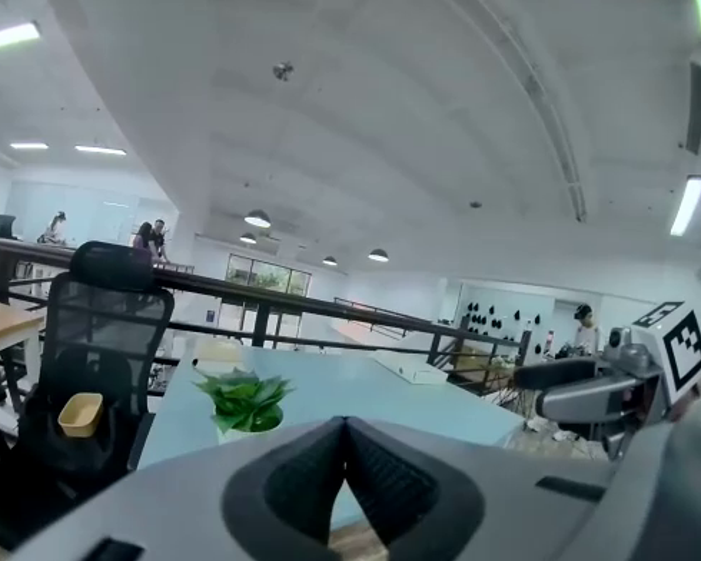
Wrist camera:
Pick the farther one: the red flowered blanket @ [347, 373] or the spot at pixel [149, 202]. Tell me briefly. There isn't a red flowered blanket in this view.
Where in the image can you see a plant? [245, 402]
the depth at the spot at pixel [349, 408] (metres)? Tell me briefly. 0.5 m.
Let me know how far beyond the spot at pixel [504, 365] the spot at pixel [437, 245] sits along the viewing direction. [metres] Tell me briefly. Looks like 3.1 m.
